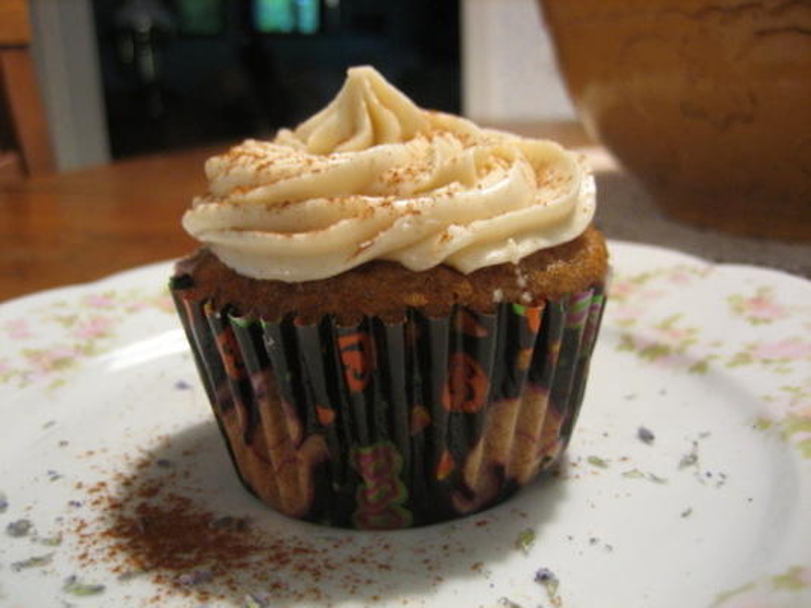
Does a 40 millimeters opening suffice to grasp the cupcake across its width?
nope
Tell me the actual length of the frosting swirl. Roughly is fine.
62 millimeters
How far away does the cupcake sit from the point where this was shot? Roughly is fine.
191 millimeters
Camera-to-frosting swirl range? Roughly is fine.
200 millimeters
Give me the direct distance from the cupcake @ (394, 309) to the patterned cupcake wrapper @ (394, 405). Roughly is fine.
16 millimeters
